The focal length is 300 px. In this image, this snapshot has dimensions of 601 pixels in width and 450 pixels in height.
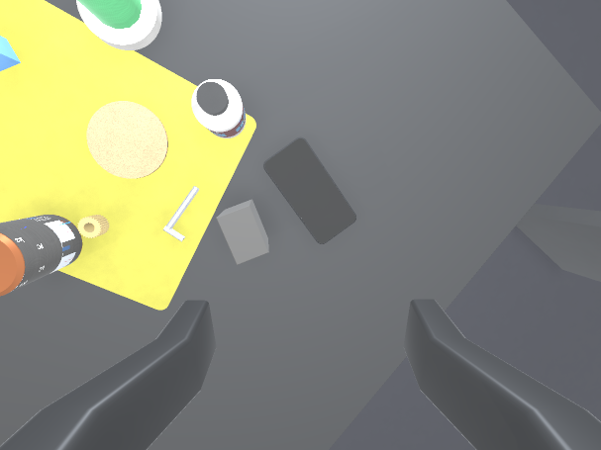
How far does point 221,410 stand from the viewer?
486mm

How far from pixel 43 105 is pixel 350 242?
0.450 meters

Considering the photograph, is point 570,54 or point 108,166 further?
point 570,54

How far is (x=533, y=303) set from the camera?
149.2 centimetres

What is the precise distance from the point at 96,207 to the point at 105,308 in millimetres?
147

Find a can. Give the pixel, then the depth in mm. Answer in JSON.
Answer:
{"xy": [29, 251], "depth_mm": 322}

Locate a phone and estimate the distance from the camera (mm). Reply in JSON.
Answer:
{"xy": [310, 190], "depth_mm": 434}

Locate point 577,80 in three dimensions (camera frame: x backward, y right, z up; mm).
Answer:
(-1321, 1239, 645)

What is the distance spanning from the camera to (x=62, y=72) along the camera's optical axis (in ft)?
1.248

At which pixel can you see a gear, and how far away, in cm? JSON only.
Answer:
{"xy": [88, 226], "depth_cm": 40.3}

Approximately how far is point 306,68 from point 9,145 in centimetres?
39.7

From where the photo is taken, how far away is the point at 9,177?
0.393 meters

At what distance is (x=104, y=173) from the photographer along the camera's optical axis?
1.331 ft

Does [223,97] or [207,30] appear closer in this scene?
[223,97]

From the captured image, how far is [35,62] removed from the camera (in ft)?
1.231

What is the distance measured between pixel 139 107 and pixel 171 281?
9.52 inches

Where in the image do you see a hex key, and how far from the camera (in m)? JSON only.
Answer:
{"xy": [179, 214], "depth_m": 0.419}

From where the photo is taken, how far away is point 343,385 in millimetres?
505

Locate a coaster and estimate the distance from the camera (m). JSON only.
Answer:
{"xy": [127, 139], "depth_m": 0.398}

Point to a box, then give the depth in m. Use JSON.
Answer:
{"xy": [244, 231], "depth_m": 0.356}

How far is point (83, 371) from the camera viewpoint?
0.448 metres

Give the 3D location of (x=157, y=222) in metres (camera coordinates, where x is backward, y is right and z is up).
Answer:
(-0.424, -0.200, 0.004)

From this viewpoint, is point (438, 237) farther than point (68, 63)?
Yes
